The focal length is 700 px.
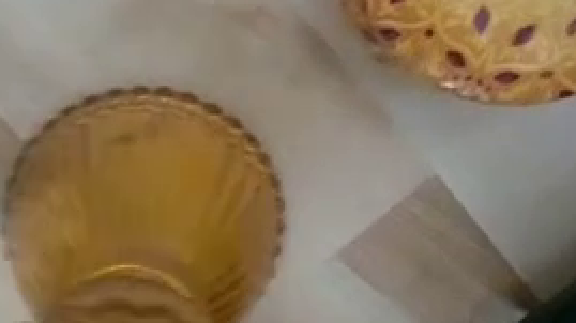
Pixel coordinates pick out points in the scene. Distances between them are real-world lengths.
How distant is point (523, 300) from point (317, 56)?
0.086 m

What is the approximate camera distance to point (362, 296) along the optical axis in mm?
188

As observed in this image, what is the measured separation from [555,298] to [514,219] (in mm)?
25

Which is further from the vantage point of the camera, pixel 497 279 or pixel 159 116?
pixel 497 279

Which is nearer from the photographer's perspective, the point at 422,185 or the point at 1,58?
the point at 1,58

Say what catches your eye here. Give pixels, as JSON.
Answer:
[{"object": "amber glass holder", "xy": [144, 225]}]

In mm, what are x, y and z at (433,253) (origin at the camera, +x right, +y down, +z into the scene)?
(36, 24, 189)

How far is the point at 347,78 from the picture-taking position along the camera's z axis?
174 millimetres

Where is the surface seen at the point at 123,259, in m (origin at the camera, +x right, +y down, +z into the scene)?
(-0.027, 0.016, 0.111)

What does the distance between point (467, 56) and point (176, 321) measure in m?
0.074

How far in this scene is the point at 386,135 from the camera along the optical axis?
179 millimetres

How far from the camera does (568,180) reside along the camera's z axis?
0.622ft

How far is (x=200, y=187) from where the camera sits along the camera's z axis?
135 millimetres

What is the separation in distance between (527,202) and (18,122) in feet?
0.423

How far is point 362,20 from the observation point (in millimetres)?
137

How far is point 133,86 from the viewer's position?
166 millimetres

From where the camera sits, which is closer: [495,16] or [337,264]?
[495,16]

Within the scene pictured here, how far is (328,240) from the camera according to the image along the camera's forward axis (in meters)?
0.183
